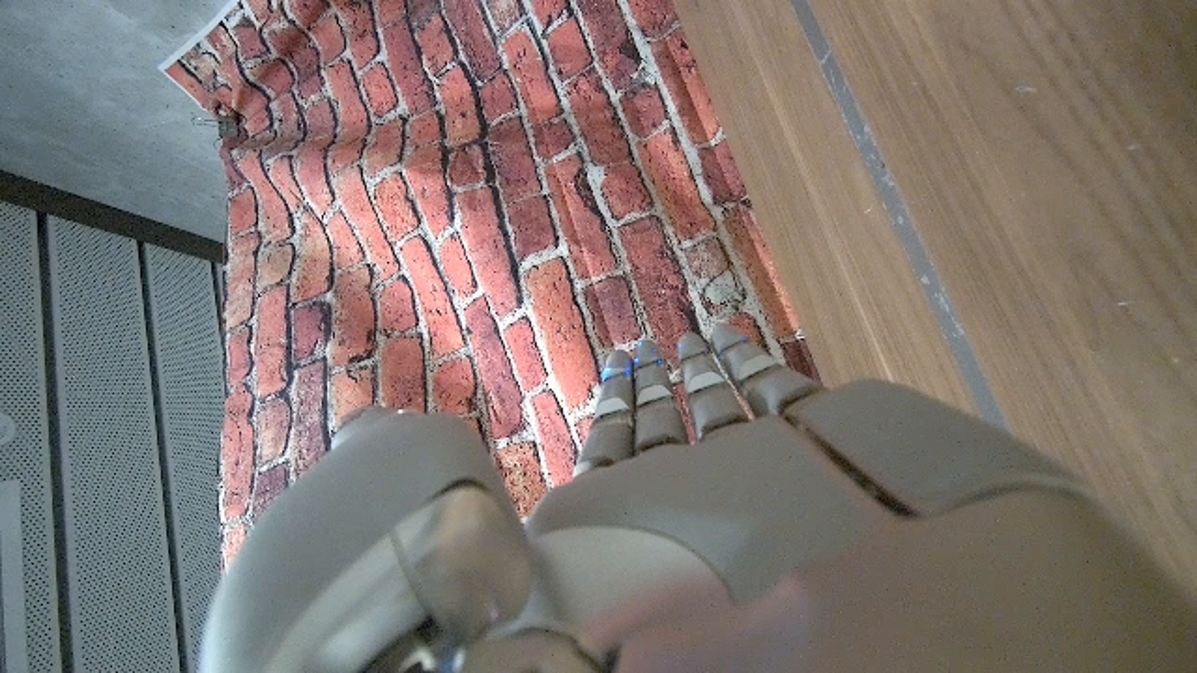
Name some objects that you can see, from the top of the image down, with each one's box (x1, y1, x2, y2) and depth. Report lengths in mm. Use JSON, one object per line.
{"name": "red brick-pattern sheet", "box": [166, 0, 814, 561], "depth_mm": 600}
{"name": "gray perforated panel", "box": [146, 247, 224, 667], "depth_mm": 1256}

